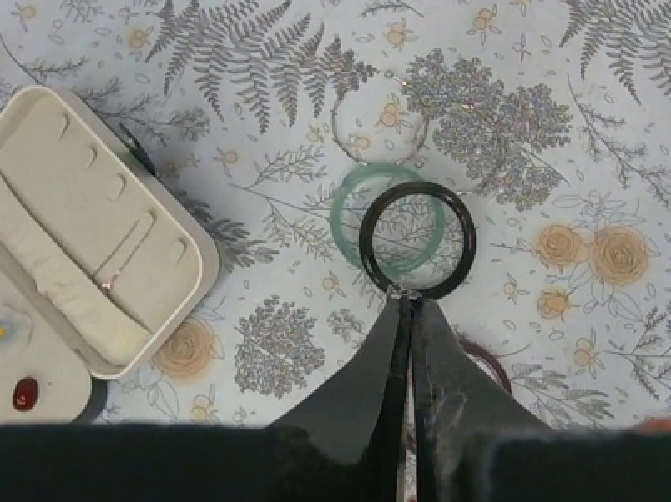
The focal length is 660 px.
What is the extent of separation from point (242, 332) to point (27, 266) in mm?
137

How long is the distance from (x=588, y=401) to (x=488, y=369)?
0.067 m

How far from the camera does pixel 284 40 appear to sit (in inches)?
17.82

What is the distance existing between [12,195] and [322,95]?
0.204m

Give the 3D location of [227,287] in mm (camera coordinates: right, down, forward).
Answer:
(-68, 23, 432)

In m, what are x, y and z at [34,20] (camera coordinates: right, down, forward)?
(-0.205, -0.159, 0.469)

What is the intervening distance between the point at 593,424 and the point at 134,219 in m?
0.308

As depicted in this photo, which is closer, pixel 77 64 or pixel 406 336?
pixel 406 336

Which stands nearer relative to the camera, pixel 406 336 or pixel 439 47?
pixel 406 336

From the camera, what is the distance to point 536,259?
418mm

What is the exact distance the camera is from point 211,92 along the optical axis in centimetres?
45.1

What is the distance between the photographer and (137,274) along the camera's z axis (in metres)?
0.400

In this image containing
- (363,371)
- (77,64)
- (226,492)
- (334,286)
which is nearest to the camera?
(226,492)

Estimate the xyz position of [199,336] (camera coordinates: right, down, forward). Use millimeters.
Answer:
(-85, 54, 430)

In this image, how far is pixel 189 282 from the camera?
390 millimetres

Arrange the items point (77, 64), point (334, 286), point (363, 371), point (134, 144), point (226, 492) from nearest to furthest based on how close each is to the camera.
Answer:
1. point (226, 492)
2. point (363, 371)
3. point (134, 144)
4. point (334, 286)
5. point (77, 64)

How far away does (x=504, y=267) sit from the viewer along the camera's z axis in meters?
0.419

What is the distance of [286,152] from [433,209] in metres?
0.105

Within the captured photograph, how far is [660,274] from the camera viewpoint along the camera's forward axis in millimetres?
410

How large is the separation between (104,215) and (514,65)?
28.3cm

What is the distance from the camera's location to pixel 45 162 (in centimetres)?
41.3

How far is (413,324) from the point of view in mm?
125
